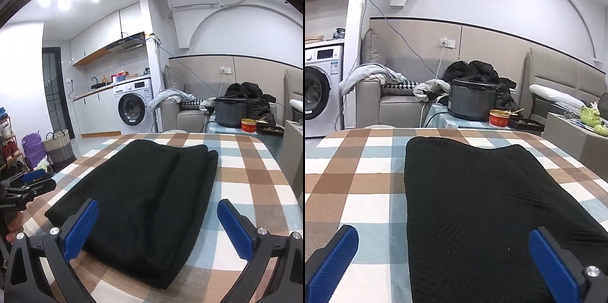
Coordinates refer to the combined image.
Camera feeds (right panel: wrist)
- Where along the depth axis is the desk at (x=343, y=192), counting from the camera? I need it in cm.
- It's roughly 29.0 cm from the lens.
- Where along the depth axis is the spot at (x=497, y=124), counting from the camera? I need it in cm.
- It's roughly 115.5 cm from the lens.
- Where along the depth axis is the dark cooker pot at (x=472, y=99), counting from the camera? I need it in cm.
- It's roughly 116.4 cm from the lens.
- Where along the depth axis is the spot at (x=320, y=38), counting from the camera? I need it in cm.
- It's roughly 156.6 cm from the lens.
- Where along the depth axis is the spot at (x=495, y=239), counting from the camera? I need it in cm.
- It's roughly 22.7 cm from the lens.
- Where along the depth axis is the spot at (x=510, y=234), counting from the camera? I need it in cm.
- It's roughly 23.6 cm from the lens.
